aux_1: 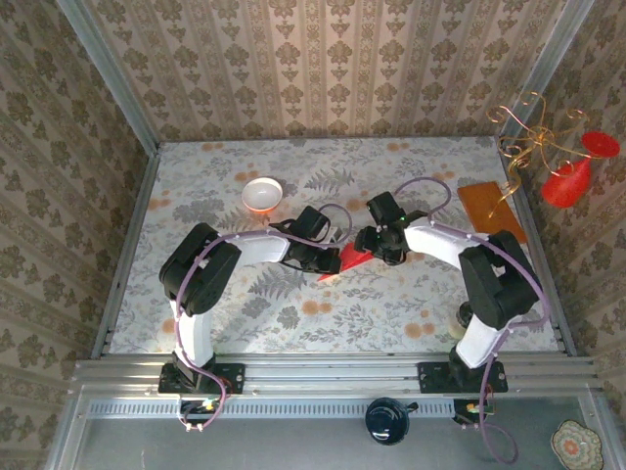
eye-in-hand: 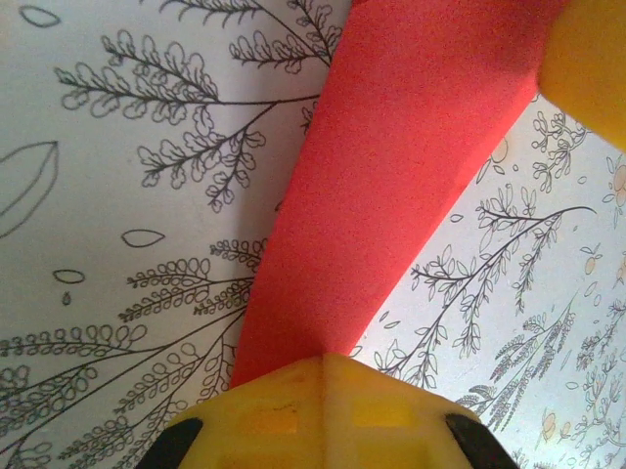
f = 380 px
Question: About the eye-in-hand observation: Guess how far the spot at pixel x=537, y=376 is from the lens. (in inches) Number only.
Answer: 6.3

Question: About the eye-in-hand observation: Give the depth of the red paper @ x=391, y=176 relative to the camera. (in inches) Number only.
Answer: 3.6

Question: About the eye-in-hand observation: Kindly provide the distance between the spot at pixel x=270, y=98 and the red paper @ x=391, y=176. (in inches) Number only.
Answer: 1.3

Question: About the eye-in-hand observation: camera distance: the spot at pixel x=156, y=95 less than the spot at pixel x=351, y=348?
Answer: Yes.

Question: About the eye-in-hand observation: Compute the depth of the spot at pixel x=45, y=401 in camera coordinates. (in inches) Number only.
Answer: 2.6

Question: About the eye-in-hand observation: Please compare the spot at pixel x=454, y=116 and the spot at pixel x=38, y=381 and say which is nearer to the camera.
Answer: spot at pixel x=38, y=381

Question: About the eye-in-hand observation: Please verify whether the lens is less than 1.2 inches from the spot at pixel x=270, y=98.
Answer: No.

